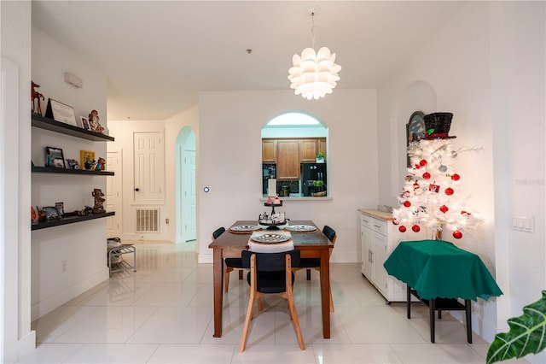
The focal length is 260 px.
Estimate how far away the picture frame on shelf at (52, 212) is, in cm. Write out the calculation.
Endpoints: (42, 213), (60, 214)
Physical size ≈ 18.9 cm
Apparent size = sqrt((60 - 42)^2 + (214 - 213)^2) = 18 px
Distance from the camera = focal length * physical size / apparent size = 260 * 18.9 / 18 = 273.0 cm
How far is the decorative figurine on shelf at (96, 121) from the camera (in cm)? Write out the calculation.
Endpoints: (92, 110), (101, 133)
Physical size ≈ 31.8 cm
Apparent size = sqrt((101 - 92)^2 + (133 - 110)^2) = 25 px
Distance from the camera = focal length * physical size / apparent size = 260 * 31.8 / 25 = 330.7 cm
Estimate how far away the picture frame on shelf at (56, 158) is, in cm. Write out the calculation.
Endpoints: (55, 147), (55, 167)
Physical size ≈ 21.7 cm
Apparent size = 167 - 147 = 20 px
Distance from the camera = focal length * physical size / apparent size = 260 * 21.7 / 20 = 282.1 cm
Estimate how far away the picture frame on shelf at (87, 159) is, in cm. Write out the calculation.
Endpoints: (87, 150), (87, 169)
Physical size ≈ 24.0 cm
Apparent size = 169 - 150 = 19 px
Distance from the camera = focal length * physical size / apparent size = 260 * 24.0 / 19 = 328.4 cm
